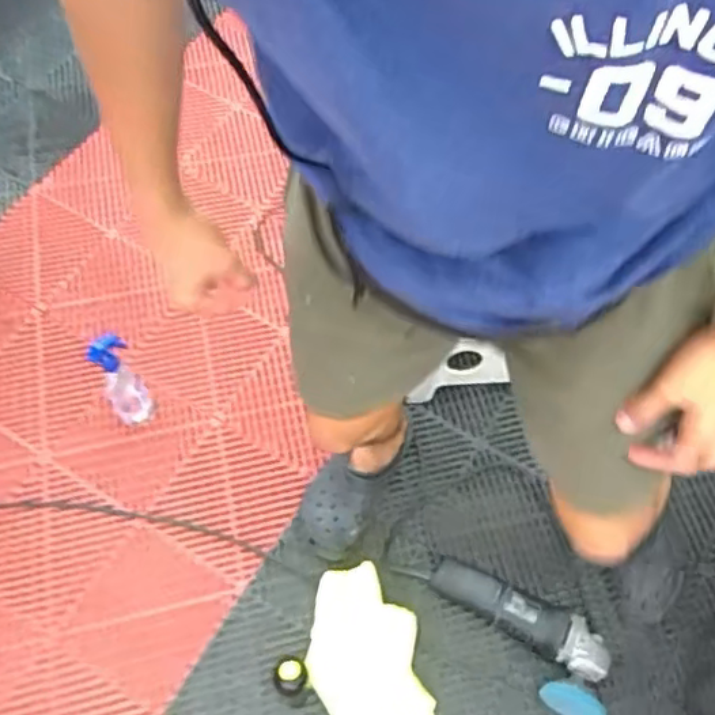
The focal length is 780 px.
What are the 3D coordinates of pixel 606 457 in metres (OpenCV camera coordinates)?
(0.211, 0.084, 0.659)

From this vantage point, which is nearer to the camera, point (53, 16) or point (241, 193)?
point (241, 193)

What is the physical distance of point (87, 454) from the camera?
1269 mm

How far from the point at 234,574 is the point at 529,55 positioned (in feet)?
3.382

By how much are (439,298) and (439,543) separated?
74.2 centimetres

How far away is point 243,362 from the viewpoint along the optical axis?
1.333 meters

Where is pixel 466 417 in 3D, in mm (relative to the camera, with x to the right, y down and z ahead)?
(182, 100, 1298)

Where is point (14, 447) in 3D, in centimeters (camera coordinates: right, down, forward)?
(-54.4, 14.2, 126.3)

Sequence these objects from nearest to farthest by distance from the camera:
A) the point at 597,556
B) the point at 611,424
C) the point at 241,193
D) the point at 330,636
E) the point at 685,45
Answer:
the point at 685,45 → the point at 611,424 → the point at 597,556 → the point at 330,636 → the point at 241,193

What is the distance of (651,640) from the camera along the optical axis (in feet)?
3.735

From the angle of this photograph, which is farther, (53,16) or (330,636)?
(53,16)

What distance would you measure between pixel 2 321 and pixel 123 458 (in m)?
0.334

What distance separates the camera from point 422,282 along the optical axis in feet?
1.787

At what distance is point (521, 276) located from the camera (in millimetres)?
495

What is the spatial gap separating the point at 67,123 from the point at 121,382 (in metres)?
0.648

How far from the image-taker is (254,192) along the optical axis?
144.1cm

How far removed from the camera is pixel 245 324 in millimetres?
1368

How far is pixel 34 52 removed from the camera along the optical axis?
1.598 meters

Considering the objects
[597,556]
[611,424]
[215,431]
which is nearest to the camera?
[611,424]

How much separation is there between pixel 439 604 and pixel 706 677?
388mm

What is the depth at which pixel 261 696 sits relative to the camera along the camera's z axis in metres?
1.116

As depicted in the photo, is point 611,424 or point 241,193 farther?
point 241,193
